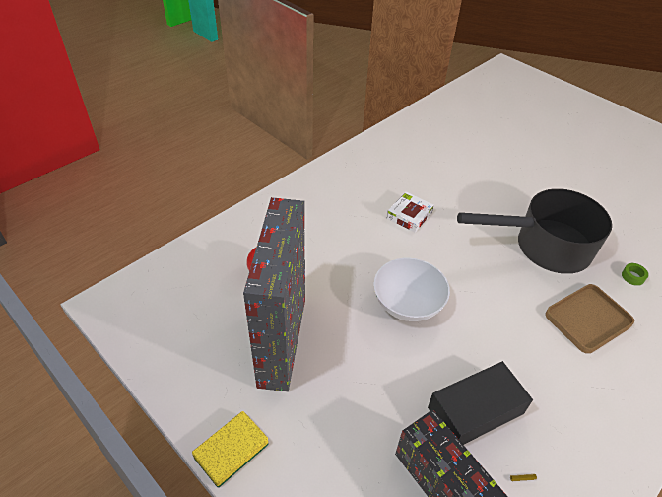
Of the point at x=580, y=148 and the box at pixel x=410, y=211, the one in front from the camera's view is the box at pixel x=410, y=211.
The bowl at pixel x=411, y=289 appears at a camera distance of 1.100m.
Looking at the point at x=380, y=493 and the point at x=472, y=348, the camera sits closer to the point at x=380, y=493.
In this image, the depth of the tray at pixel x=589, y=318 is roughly 1.067m.
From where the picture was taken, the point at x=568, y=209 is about 1.221m away.
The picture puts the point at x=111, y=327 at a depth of 1.020m.
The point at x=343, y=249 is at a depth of 1.175m.
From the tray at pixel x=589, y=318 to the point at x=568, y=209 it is 0.276m.
